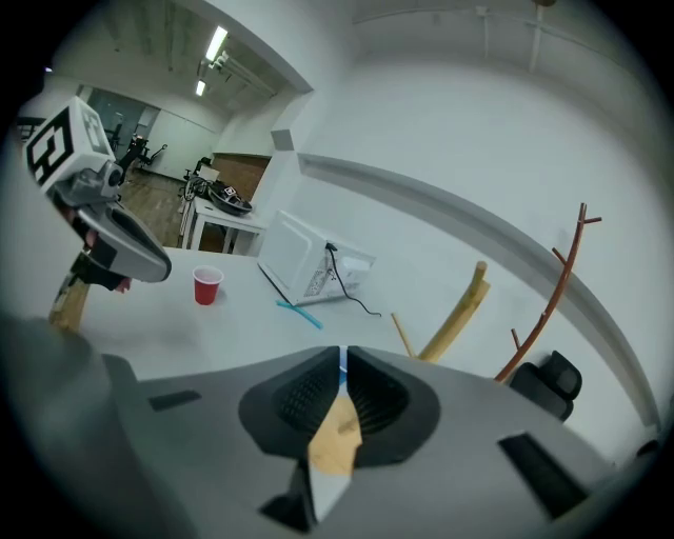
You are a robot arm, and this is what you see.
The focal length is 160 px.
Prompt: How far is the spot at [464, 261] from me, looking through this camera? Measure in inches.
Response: roughly 29.1 in

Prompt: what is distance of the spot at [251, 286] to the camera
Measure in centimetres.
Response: roughly 49.0 cm

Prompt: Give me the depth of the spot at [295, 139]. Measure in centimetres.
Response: roughly 118.5 cm

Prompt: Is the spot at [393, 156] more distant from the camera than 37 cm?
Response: yes

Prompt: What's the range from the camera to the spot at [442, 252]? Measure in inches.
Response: roughly 31.5 in

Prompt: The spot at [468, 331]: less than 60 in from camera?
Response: yes

